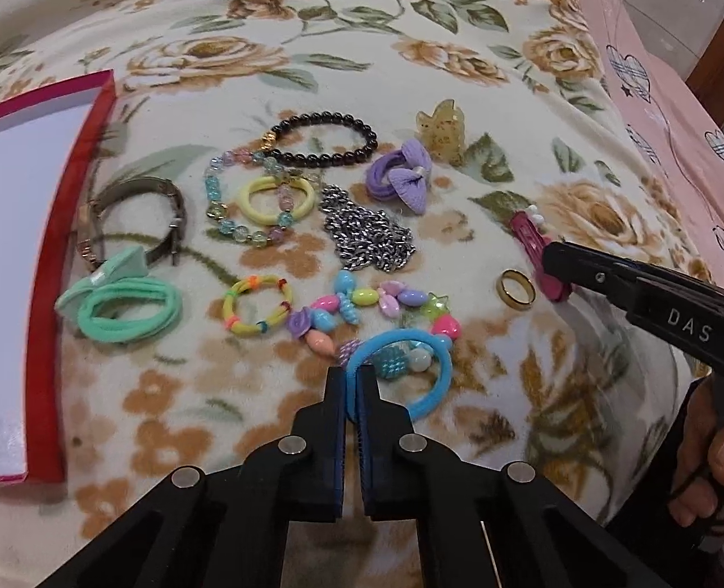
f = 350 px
Of the two, the surface at (72,167) and the surface at (265,132), which one is farther back? The surface at (265,132)
Determine whether the watch located at (141,219) is positioned at a distance of less than 30 centimeters from the camera. Write 1 for yes and 0 for no. 1
Next: the surface at (199,19) or the surface at (491,383), which is closer to the camera? The surface at (491,383)
